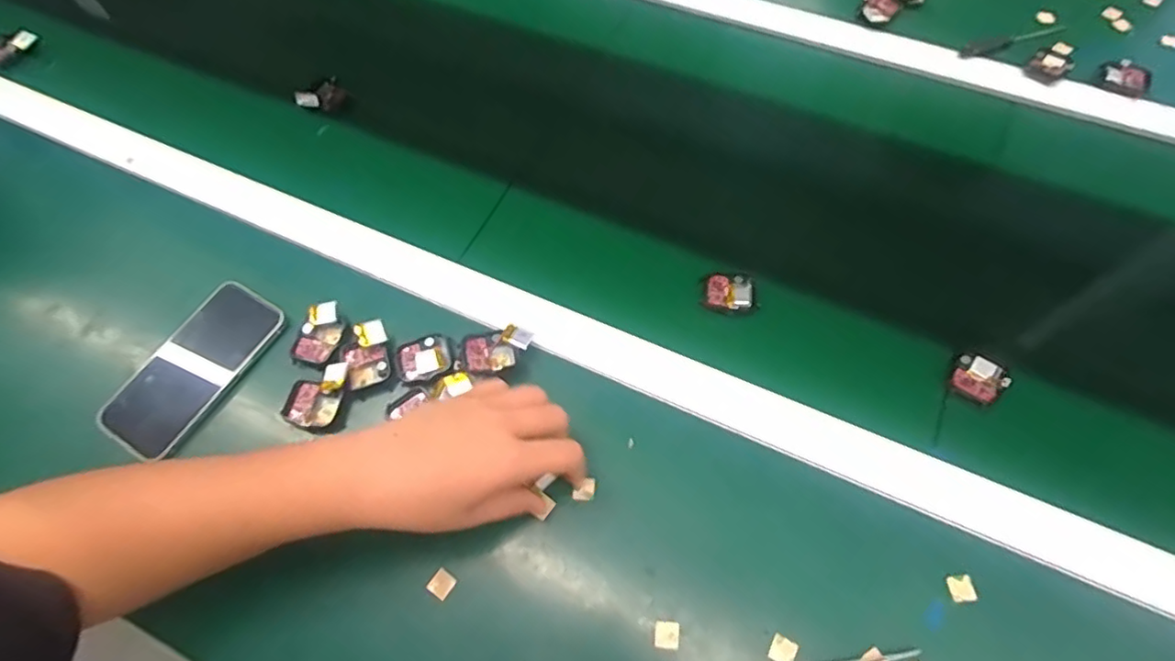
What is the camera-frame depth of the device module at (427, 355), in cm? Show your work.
Edge pixels: (395, 358), (453, 358)
Actual size across the line of sight ≈ 4.6 cm
Size in the image = 453 − 395 = 58 px
Focal length ≈ 590 px
Distance from the camera = focal length × actual size / size in the image = 590 × 4.6 / 58 = 46.8 cm
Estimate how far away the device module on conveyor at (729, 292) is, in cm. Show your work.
Edge pixels: (703, 292), (755, 292)
Actual size across the line of sight ≈ 4.4 cm
Size in the image = 755 − 703 = 52 px
Distance from the camera = focal length × actual size / size in the image = 590 × 4.4 / 52 = 49.9 cm
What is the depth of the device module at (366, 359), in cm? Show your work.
Edge pixels: (366, 320), (366, 389)
Actual size across the line of sight ≈ 5.4 cm
Size in the image = 389 − 320 = 69 px
Distance from the camera = focal length × actual size / size in the image = 590 × 5.4 / 69 = 46.2 cm
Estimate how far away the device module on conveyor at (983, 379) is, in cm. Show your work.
Edge pixels: (954, 360), (1009, 387)
Actual size across the line of sight ≈ 4.7 cm
Size in the image = √((1009 − 954)² + (387 − 360)²) = 61 px
Distance from the camera = focal length × actual size / size in the image = 590 × 4.7 / 61 = 45.5 cm
